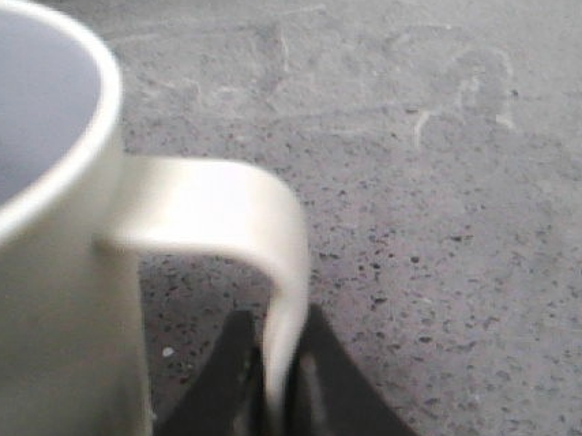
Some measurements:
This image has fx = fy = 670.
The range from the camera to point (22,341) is 70 mm.
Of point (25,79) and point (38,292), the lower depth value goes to point (38,292).
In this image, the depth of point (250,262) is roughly 81 mm.
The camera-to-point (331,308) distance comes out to 187 mm.
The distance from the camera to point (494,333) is 180 mm.
